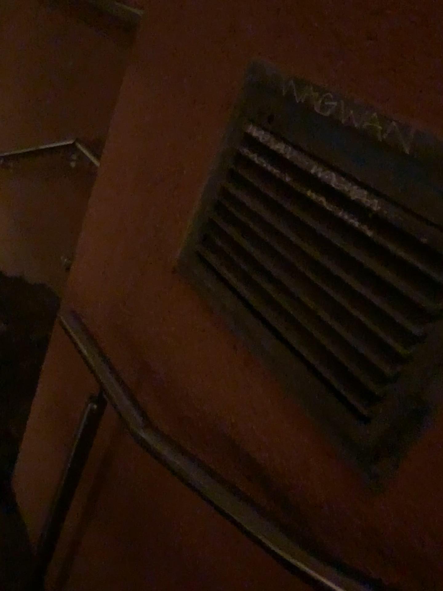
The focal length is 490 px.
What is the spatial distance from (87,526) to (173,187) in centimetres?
88

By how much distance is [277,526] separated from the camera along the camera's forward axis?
2.06ft

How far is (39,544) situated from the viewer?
1.16 m

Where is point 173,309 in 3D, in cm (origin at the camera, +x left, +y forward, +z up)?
(9, 94, -4)

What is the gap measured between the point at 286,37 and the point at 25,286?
246 centimetres

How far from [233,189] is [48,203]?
8.39 feet

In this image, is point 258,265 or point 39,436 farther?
point 39,436

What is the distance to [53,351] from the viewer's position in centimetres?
148

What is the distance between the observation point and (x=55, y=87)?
3.01 metres

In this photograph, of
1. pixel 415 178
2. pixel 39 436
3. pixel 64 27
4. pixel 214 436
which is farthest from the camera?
pixel 64 27

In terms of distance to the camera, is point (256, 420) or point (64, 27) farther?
point (64, 27)

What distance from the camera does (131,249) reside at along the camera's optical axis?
3.48ft

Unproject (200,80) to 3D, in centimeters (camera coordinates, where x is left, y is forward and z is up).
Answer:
(4, 90, 38)

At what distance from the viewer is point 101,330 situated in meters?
1.16

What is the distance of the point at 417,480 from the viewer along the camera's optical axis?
1.81 feet

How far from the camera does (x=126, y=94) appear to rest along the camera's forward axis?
1.10 m

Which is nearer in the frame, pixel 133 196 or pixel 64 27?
pixel 133 196

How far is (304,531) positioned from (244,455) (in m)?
0.15

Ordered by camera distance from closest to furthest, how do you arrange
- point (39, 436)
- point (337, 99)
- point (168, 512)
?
point (337, 99) < point (168, 512) < point (39, 436)

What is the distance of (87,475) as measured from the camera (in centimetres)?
118

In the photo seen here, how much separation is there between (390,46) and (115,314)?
78 cm

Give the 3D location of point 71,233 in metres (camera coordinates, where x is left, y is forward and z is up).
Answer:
(0.84, 2.77, 0.31)

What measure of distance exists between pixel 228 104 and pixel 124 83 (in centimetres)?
40
